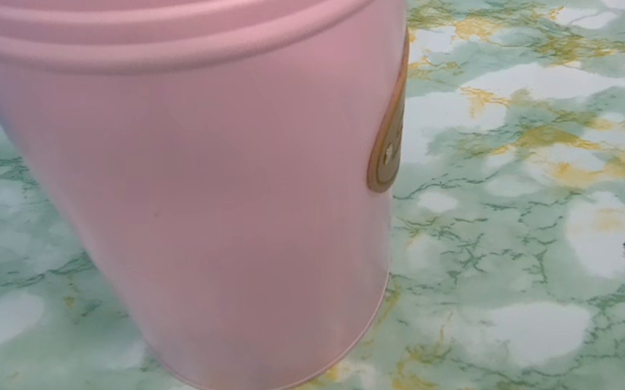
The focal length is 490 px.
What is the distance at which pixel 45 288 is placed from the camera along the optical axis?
0.22 meters

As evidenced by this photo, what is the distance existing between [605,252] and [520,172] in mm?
51

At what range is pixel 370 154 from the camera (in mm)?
124

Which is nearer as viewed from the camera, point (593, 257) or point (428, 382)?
point (428, 382)

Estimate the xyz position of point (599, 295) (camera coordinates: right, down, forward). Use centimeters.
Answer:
(11.7, 3.8, 19.3)

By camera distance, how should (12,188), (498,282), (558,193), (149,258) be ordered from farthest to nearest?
(12,188)
(558,193)
(498,282)
(149,258)

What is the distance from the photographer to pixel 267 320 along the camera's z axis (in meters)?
0.15

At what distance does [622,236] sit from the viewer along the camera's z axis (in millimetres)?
206

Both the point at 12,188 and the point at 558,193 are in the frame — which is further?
the point at 12,188

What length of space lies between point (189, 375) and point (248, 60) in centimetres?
13.1

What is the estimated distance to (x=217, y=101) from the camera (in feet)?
0.29

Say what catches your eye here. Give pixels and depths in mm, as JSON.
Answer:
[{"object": "pink straw tin", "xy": [213, 158], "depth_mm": 98}]

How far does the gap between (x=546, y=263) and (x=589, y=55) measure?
0.491 feet

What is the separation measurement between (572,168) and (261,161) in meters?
0.19

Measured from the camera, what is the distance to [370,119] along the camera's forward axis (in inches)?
4.57

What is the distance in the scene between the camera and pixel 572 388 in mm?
174

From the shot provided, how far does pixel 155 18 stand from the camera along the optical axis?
75 millimetres

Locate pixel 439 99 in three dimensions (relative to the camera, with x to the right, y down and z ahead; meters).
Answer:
(0.073, -0.051, 0.267)
